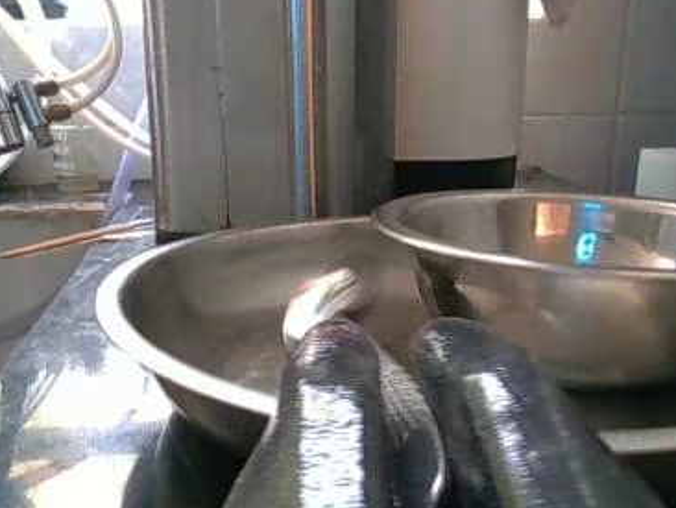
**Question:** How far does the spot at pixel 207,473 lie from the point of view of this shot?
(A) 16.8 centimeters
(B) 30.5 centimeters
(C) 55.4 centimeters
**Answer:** (A)

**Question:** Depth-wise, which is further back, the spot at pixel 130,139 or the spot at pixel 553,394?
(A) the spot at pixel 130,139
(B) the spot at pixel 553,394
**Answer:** (A)

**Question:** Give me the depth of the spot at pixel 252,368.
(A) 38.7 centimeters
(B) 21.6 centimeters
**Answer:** (B)

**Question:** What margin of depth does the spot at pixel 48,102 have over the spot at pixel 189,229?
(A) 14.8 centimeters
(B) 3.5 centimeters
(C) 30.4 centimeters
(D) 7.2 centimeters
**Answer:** (D)

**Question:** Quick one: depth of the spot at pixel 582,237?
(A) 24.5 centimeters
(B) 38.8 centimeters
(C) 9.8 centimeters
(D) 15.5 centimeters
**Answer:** (A)

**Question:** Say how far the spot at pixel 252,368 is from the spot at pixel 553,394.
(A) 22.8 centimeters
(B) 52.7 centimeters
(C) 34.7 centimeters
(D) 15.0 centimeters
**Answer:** (D)

